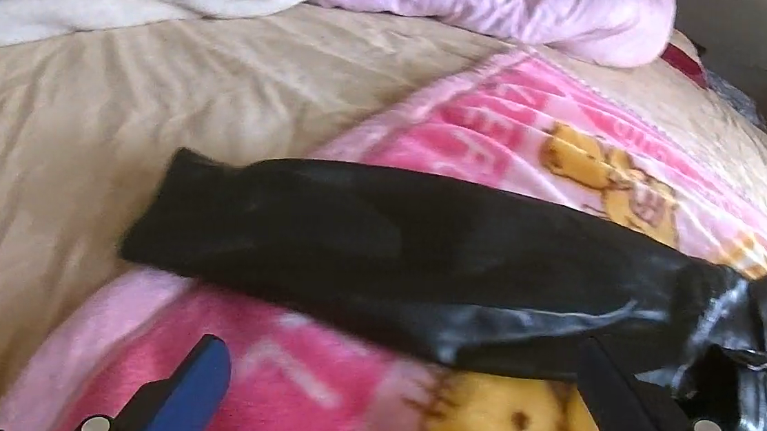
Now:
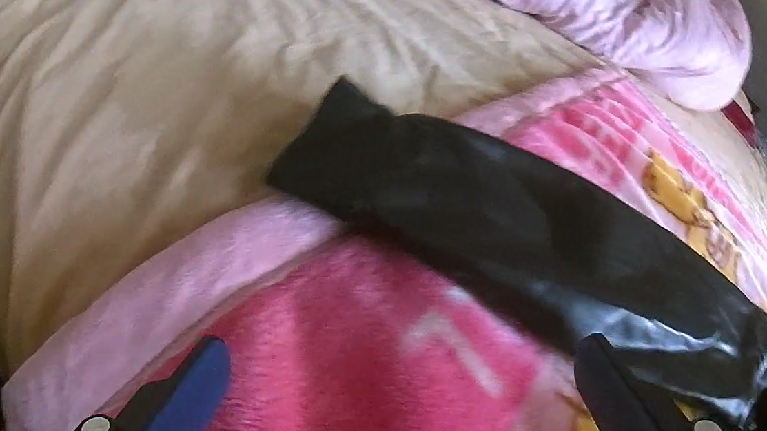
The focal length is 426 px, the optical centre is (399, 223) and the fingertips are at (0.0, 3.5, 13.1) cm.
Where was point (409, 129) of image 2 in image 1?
[242, 181]
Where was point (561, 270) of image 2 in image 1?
[401, 279]
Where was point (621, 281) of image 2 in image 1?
[485, 275]
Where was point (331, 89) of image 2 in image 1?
[172, 161]
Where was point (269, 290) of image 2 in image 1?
[137, 341]
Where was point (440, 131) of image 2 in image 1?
[275, 174]
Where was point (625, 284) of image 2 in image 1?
[490, 276]
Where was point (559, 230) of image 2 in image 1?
[410, 238]
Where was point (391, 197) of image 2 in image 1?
[218, 249]
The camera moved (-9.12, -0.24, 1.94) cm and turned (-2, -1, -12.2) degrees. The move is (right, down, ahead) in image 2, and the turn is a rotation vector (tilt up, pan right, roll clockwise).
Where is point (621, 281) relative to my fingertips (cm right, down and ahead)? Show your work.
In image 1: (485, 275)
Lens distortion: too large to triangulate
Depth by eye ≈ 24.8 cm
Right of the camera ≈ 14.4 cm
Down from the camera ≈ 3.7 cm
Offset = (right, down, depth) − fingertips = (14.4, 3.7, 24.8) − (0.0, 3.5, 13.1) = (14.4, 0.2, 11.7) cm
Between the fingers? no
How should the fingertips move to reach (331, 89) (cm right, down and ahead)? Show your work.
In image 1: (172, 161)
Lens distortion: too large to triangulate
Depth by eye ≈ 22.1 cm
Right of the camera ≈ -3.7 cm
Down from the camera ≈ -7.3 cm
Offset = (right, down, depth) − fingertips = (-3.7, -7.3, 22.1) − (0.0, 3.5, 13.1) = (-3.7, -10.8, 9.0) cm
Between the fingers? no
